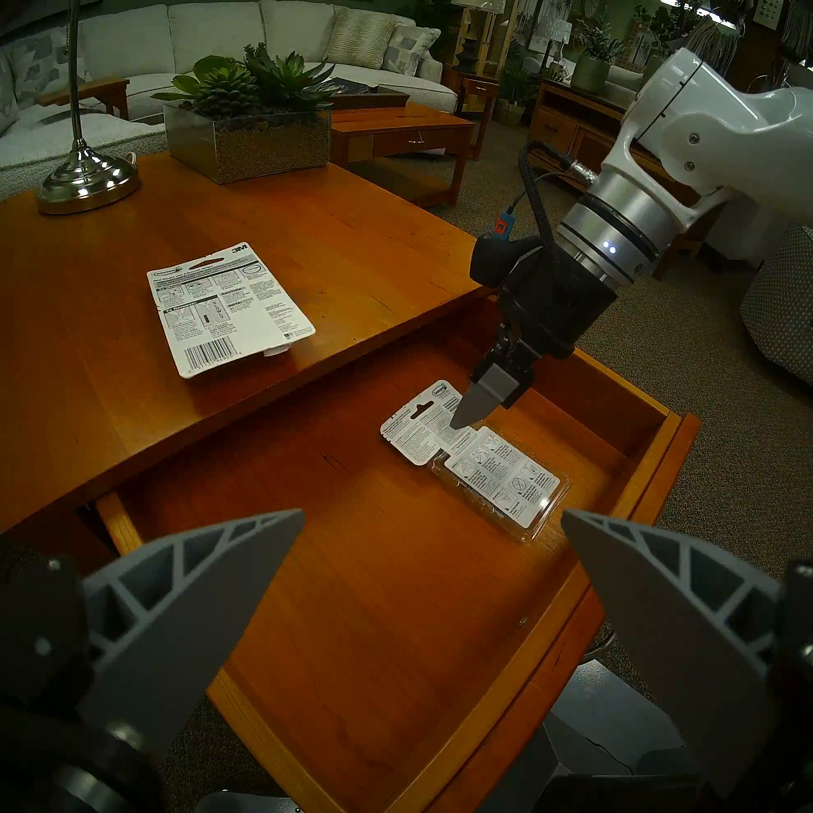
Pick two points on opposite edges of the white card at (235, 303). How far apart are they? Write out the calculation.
Actual span ≈ 9.8 cm
Edge pixels: (162, 327), (283, 288)
Apparent span = √((283 - 162)² + (327 - 288)²) = 127 px
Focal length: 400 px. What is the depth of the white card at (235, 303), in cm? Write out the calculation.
Distance = focal length · actual span / apparent span = 400 · 9.8 / 127 = 30.9 cm
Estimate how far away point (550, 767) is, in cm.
46.7
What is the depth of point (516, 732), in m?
0.190
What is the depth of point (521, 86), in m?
3.783
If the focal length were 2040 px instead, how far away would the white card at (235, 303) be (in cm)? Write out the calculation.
Distance = focal length · actual span / apparent span = 2040 · 9.8 / 127 = 157.4 cm
